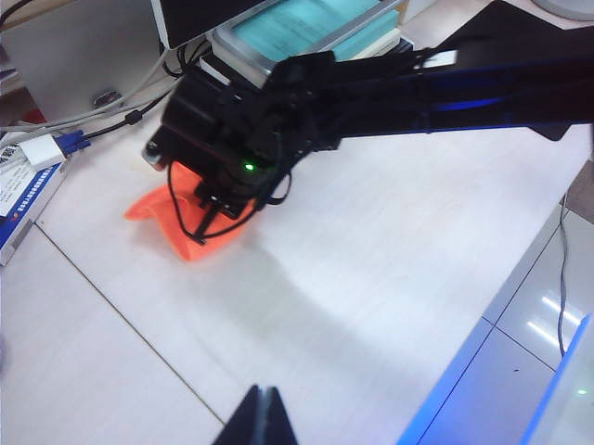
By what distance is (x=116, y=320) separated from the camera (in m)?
0.479

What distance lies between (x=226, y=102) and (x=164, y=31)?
132mm

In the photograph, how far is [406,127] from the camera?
0.340 m

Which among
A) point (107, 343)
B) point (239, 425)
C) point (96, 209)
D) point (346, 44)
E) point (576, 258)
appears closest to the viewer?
point (239, 425)

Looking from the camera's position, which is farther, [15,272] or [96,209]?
[96,209]

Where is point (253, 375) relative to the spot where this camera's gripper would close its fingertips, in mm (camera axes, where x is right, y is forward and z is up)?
(-46, 362, -127)

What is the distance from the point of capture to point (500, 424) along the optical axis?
1.169 m

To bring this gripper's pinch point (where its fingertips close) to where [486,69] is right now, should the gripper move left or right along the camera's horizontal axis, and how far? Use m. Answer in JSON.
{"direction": "right", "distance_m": 0.131}

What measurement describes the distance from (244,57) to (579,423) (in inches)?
23.99

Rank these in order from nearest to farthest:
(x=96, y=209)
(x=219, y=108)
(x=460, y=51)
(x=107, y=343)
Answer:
(x=460, y=51)
(x=219, y=108)
(x=107, y=343)
(x=96, y=209)

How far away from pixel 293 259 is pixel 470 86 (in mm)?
306

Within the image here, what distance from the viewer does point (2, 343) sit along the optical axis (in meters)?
0.456

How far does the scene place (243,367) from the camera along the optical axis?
1.513 ft

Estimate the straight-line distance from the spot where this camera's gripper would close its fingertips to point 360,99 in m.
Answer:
0.276

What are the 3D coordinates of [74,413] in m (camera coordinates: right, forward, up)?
(-0.232, 0.426, -0.191)

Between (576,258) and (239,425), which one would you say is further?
(576,258)

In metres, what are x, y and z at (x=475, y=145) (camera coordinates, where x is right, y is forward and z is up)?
(0.269, 0.668, 0.124)

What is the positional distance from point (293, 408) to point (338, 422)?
4.8cm

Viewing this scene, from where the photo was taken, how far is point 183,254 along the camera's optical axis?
50.8 cm

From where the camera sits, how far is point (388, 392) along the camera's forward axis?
458mm

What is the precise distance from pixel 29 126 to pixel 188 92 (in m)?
0.334

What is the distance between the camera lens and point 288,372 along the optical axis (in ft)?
1.514

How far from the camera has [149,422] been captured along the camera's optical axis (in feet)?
1.400

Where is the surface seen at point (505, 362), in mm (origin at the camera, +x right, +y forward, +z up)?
(595, 1258, -415)

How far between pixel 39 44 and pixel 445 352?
608 millimetres

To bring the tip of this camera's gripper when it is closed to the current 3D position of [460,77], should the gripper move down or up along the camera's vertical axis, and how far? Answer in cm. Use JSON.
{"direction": "up", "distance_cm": 14.0}

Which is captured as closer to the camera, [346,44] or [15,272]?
[15,272]
